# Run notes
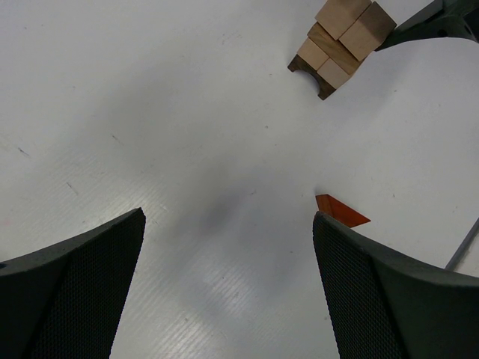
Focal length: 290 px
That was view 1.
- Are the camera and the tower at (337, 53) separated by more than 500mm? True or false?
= false
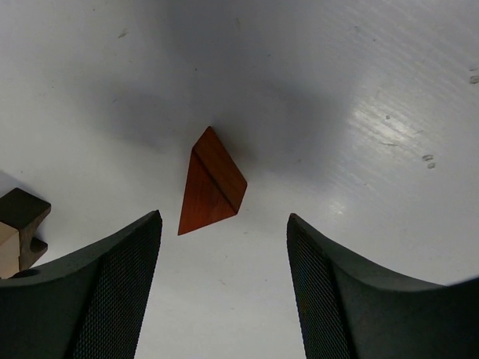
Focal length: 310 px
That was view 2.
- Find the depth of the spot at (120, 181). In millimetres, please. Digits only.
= 201
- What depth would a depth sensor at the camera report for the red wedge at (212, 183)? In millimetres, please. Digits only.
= 151
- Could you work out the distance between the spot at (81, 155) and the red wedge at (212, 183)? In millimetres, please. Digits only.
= 101
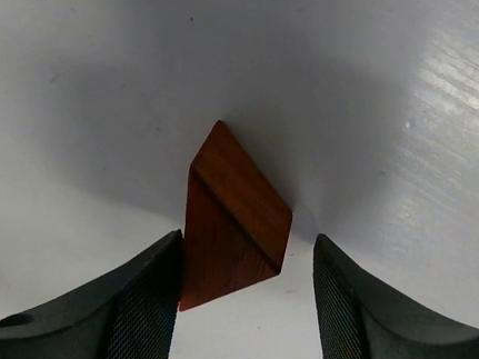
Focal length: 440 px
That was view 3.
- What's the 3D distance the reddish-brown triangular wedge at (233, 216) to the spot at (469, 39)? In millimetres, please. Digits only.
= 76
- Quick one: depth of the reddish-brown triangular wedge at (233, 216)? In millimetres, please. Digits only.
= 120
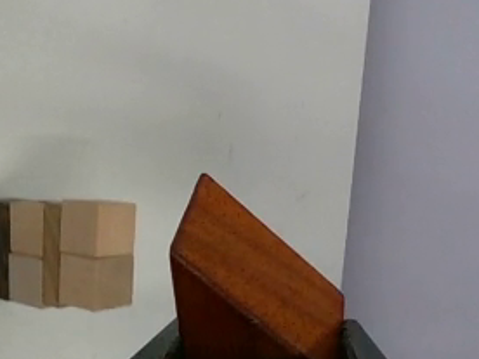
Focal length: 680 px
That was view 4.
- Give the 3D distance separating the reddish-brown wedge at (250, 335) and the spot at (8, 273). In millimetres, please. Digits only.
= 330
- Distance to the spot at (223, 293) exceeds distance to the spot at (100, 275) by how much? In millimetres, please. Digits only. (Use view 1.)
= 197
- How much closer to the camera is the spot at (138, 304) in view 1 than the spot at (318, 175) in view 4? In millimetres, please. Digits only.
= 500
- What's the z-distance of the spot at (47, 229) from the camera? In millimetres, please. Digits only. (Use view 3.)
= 181
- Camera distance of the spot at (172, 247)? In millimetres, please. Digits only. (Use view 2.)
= 225
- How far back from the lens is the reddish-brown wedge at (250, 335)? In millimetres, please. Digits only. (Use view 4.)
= 120
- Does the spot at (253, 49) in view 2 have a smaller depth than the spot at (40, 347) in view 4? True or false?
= true
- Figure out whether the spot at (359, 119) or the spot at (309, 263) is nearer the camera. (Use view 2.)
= spot at (309, 263)
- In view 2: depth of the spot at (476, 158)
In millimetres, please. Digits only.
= 148
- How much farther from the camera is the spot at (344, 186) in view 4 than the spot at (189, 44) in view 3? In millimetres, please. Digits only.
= 718
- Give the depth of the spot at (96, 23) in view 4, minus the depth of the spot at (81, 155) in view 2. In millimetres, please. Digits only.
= 305
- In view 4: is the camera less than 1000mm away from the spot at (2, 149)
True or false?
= true
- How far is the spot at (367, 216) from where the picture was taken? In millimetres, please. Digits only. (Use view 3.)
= 143
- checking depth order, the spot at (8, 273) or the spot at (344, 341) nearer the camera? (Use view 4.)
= spot at (344, 341)
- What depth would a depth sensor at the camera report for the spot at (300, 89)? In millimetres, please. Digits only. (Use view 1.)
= 347
